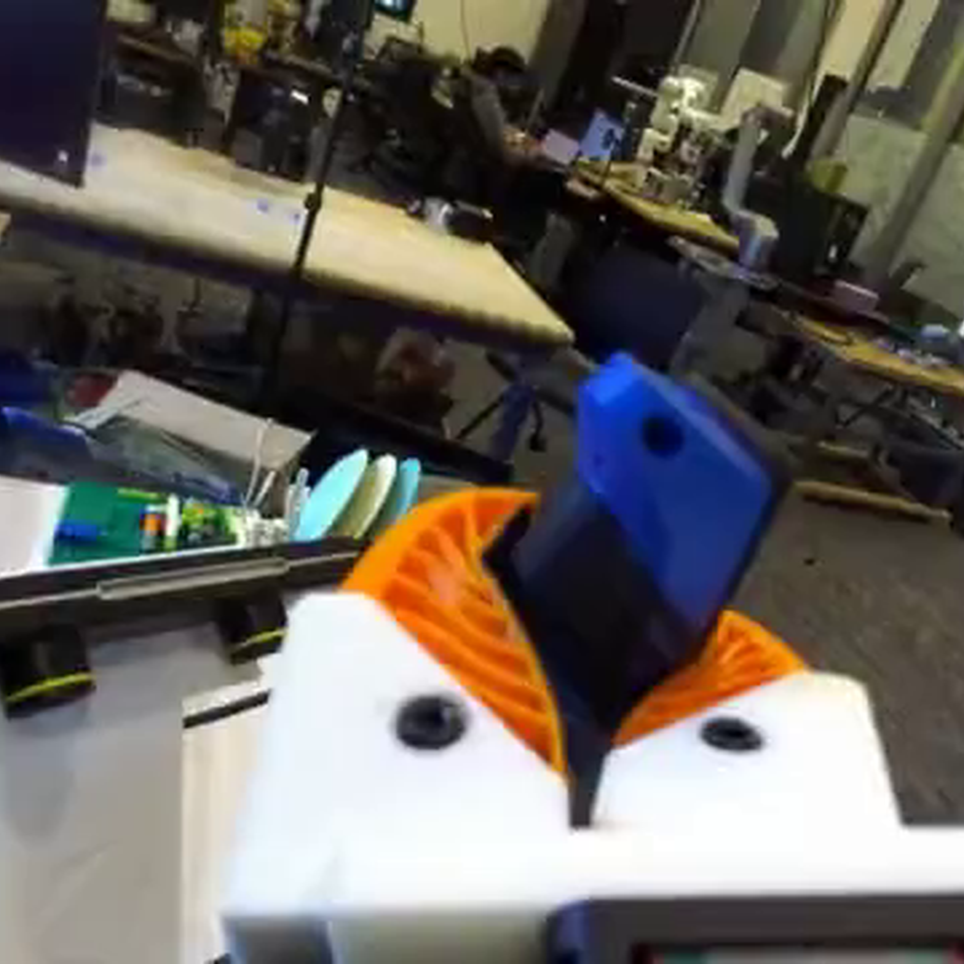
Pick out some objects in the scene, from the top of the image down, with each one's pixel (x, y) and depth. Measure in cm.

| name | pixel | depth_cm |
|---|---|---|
| black office chair | [411, 129] | 599.8 |
| black office chair | [638, 303] | 343.4 |

